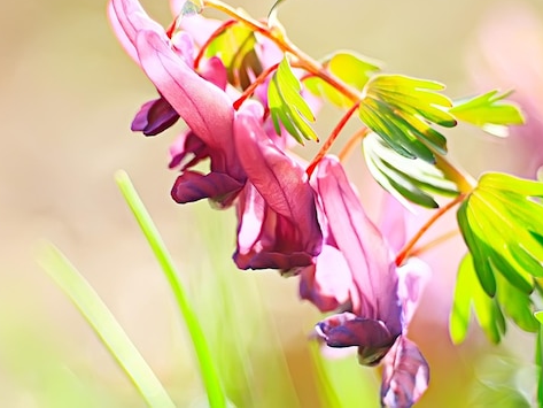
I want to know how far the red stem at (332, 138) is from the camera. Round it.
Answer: 0.11 metres
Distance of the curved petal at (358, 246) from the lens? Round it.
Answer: 0.12 metres
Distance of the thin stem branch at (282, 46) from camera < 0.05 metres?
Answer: No
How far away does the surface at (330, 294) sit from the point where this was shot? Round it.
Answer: 0.12 metres
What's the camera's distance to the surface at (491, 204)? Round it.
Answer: 0.12 metres
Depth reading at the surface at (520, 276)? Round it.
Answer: 0.12 metres
